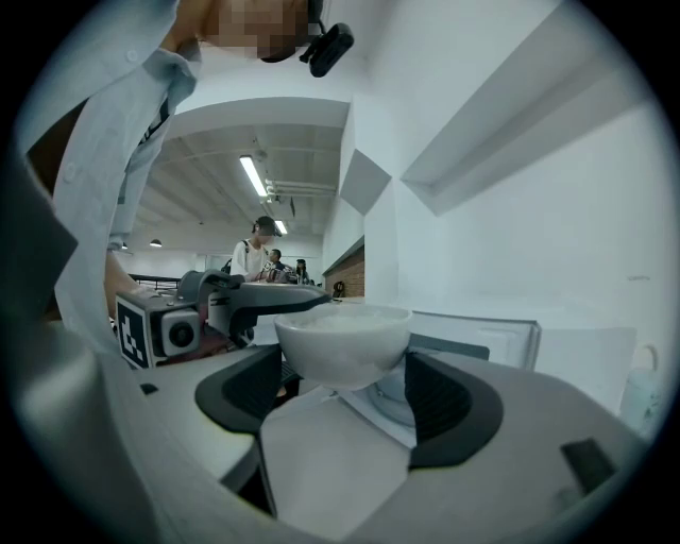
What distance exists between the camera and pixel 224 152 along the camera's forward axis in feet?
6.06

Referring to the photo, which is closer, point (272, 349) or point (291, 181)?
point (272, 349)

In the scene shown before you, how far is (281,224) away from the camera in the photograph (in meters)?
4.19

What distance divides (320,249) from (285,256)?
1047 mm

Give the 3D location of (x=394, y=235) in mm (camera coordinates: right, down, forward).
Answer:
(195, -125, 562)

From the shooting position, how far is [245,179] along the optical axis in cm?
265.0

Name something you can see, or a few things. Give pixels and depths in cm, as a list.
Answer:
- bowl [342, 340]: 7.0 cm

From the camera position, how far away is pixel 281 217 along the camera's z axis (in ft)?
12.92

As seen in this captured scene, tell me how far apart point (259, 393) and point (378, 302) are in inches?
26.00

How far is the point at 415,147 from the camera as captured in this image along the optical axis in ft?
1.46

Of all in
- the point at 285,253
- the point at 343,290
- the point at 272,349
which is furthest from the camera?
the point at 285,253

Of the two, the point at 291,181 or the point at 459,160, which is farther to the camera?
the point at 291,181

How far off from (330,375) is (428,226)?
0.64m

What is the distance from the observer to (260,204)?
350.6cm

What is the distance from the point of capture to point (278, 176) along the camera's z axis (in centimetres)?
271.3

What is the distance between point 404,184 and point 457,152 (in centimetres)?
23.0

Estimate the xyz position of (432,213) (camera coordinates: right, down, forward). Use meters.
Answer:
(0.370, -0.228, 0.575)

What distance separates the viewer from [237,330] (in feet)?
0.41
